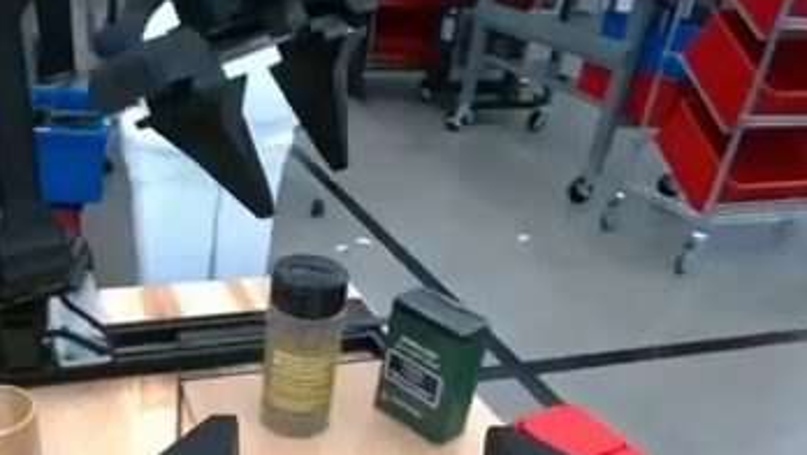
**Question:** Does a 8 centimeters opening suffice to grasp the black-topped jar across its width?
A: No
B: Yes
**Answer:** B: Yes

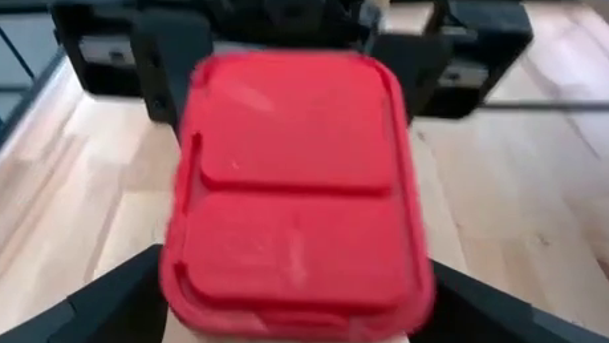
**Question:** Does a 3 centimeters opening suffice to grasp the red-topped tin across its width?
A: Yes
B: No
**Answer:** B: No

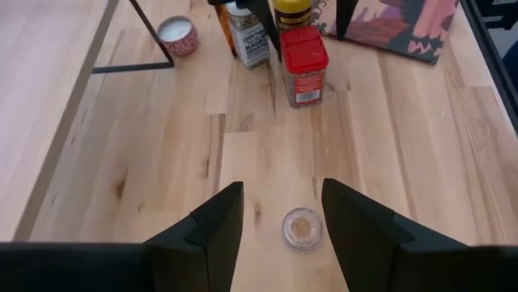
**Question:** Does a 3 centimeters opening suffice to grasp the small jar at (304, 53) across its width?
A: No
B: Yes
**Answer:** A: No

